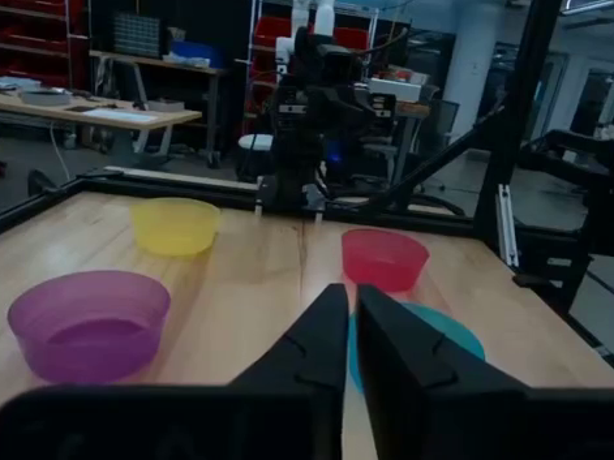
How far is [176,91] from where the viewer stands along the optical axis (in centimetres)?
370.5

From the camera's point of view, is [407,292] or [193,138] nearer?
[407,292]

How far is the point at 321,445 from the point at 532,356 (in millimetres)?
472

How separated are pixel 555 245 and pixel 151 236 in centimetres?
68.5

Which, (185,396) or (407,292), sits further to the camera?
(407,292)

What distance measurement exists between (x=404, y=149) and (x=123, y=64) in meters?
2.112

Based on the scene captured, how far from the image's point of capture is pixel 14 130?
399.9 cm

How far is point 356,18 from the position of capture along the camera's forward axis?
3.843m

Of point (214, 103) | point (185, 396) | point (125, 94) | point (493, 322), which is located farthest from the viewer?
point (214, 103)

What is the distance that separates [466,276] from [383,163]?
6.730ft

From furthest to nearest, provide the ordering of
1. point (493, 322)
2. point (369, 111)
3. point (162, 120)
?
point (162, 120) > point (369, 111) > point (493, 322)

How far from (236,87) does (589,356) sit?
3755mm

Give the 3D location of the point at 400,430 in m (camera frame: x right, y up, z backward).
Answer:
(0.016, -0.035, -0.071)

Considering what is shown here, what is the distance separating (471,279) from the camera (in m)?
0.605

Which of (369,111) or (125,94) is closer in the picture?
(369,111)

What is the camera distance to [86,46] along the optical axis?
372.0 cm

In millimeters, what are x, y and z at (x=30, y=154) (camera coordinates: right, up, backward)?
(-2477, 677, -3832)

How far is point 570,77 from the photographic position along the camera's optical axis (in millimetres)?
4466

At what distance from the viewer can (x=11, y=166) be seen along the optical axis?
3445mm

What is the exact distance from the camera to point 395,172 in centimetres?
248.5

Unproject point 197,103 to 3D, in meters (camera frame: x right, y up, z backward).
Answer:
(-0.958, 1.107, -3.731)

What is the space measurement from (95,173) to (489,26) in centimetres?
462.8

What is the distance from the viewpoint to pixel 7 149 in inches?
153.64
